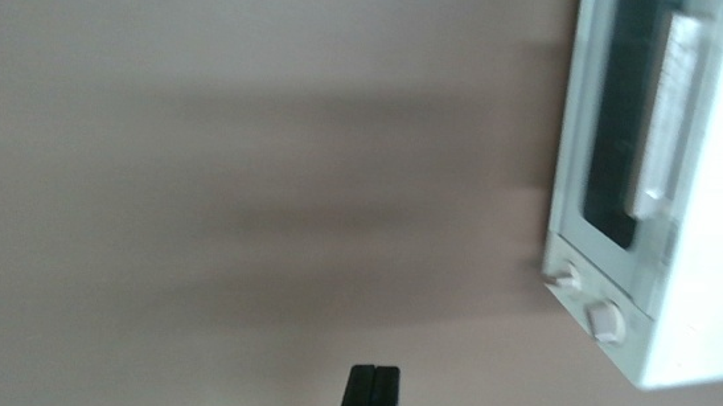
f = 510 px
The handle is approximately 2.5cm in width.
The estimate for the length of the handle is 13.4cm.
